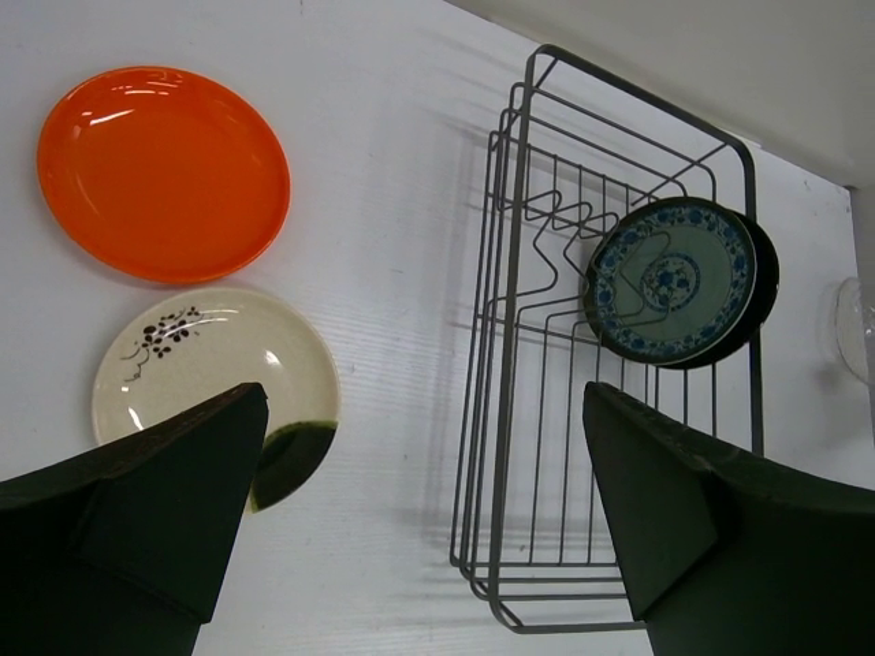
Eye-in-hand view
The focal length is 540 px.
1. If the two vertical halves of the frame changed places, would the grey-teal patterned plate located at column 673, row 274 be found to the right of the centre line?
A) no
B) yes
A) no
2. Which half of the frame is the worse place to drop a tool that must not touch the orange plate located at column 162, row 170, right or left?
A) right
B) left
B) left
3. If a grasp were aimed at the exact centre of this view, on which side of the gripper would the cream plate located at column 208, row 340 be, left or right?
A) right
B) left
B) left
